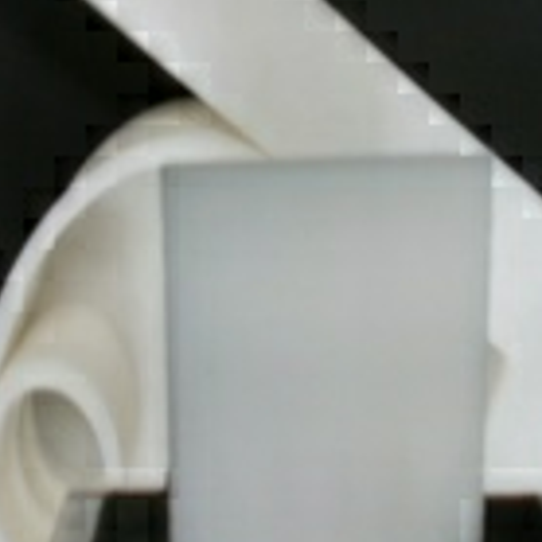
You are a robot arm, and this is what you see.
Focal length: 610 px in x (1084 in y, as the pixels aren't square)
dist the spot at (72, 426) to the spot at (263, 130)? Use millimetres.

72

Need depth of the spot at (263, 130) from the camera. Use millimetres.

126

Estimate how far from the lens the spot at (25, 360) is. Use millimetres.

136

